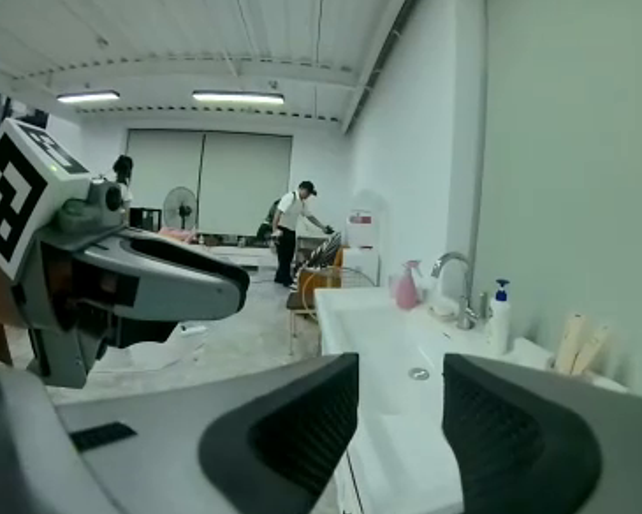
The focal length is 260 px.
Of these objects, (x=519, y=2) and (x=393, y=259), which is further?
(x=393, y=259)

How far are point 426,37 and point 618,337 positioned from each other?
1.823 m

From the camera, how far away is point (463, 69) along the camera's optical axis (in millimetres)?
902

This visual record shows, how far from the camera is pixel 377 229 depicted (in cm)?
215.3

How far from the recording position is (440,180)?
1.073 metres

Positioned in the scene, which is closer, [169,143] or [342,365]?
[342,365]

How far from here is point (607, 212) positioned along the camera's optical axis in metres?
0.409

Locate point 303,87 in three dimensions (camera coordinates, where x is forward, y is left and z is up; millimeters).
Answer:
(3500, 366, 2462)

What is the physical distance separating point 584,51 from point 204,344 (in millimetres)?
3002

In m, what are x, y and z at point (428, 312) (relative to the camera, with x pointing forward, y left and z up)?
(0.976, -0.409, -0.227)

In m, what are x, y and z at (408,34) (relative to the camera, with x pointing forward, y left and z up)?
(1.567, -0.597, 1.746)

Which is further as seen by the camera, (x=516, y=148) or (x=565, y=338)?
(x=516, y=148)

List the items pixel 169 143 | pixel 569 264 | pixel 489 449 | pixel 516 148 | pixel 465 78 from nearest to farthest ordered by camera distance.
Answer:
pixel 489 449, pixel 569 264, pixel 516 148, pixel 465 78, pixel 169 143

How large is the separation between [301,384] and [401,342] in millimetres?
1018

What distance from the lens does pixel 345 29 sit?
2092mm

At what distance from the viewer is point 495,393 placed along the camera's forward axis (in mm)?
69

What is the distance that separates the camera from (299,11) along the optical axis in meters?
1.918

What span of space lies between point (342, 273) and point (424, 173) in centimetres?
119.2

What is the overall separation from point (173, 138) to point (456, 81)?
5.414 meters

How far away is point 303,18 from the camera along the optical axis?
201.6 cm

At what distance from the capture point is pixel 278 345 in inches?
96.51

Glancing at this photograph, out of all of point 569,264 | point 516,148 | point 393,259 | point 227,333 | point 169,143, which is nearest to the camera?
point 569,264

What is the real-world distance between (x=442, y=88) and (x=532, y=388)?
1.399m
